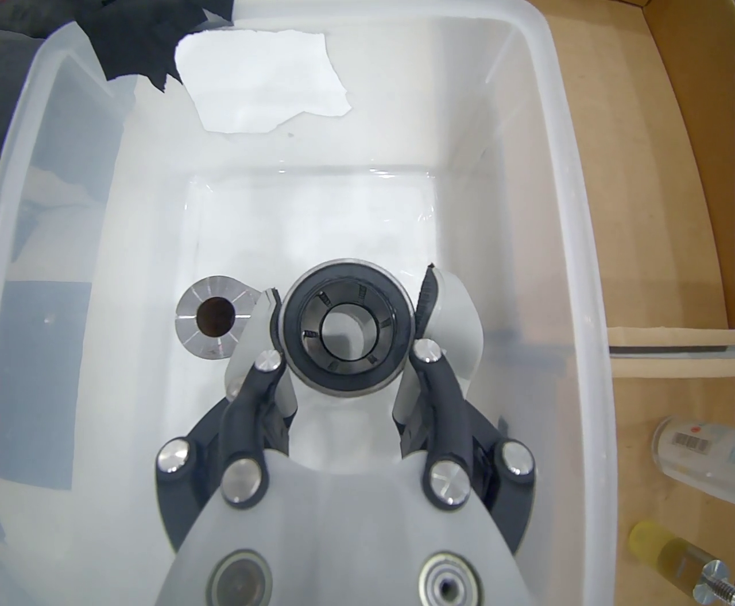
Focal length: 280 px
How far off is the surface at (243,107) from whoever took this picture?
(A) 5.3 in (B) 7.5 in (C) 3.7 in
A

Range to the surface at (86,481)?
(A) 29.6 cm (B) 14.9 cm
B

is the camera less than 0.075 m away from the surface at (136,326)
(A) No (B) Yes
A

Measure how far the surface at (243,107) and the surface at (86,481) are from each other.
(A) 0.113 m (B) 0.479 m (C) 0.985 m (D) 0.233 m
D

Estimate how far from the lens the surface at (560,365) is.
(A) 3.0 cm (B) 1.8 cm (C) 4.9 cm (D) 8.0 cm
D

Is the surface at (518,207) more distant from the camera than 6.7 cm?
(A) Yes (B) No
A

